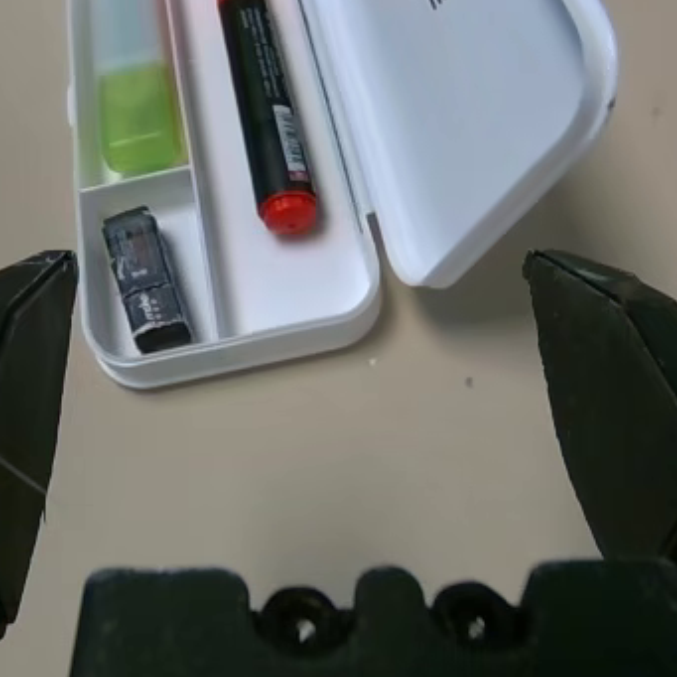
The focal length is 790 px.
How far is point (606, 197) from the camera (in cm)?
23.1
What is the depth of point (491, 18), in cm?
18.5
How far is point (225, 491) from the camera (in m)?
0.205
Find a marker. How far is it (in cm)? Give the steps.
Location: (272, 135)
Endpoints: (234, 93), (287, 83)
Apparent span = √((287 − 234)² + (93 − 83)²) = 54 px
True span ≈ 1.7 cm
Depth = focal length × true span ÷ apparent span = 790 × 1.7 ÷ 54 = 24.9 cm
